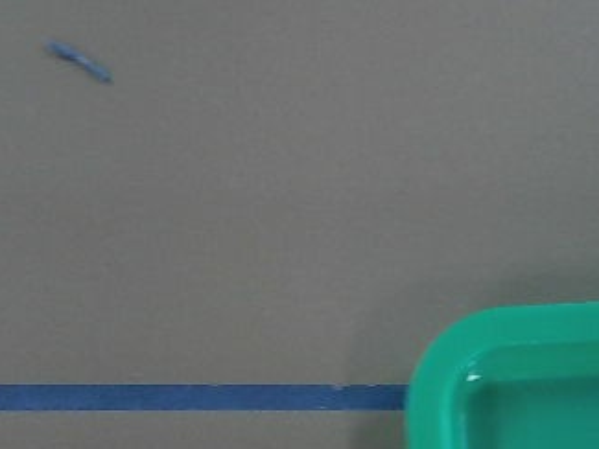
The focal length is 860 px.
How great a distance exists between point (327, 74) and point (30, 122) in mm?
121

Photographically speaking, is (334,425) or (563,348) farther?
(334,425)

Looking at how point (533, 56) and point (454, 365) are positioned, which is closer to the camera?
point (454, 365)

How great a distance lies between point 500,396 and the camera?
12.70 inches

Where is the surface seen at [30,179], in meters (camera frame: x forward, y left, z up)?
(0.349, 0.106, 0.017)

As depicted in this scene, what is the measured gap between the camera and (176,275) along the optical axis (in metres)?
0.339

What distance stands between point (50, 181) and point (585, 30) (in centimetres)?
22.9

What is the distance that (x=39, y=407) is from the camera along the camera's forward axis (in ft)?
1.071

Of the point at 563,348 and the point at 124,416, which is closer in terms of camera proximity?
the point at 563,348

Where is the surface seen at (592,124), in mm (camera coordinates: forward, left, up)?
(352, -121, 42)

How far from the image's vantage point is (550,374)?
321 millimetres

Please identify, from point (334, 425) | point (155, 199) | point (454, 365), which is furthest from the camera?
point (155, 199)

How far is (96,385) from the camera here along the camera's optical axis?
328mm

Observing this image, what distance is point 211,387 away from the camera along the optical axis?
32.7 cm

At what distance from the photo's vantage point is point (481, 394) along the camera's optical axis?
12.70 inches

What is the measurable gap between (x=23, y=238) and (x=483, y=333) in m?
0.182

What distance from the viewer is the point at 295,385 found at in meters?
0.327

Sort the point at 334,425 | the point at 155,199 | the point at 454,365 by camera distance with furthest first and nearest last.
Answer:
the point at 155,199
the point at 334,425
the point at 454,365

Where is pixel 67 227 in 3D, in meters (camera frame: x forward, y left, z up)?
(0.344, 0.091, -0.001)

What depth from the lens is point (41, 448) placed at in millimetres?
323

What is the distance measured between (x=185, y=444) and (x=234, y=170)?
0.110m

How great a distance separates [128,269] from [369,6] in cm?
14.8

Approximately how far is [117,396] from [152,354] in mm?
21
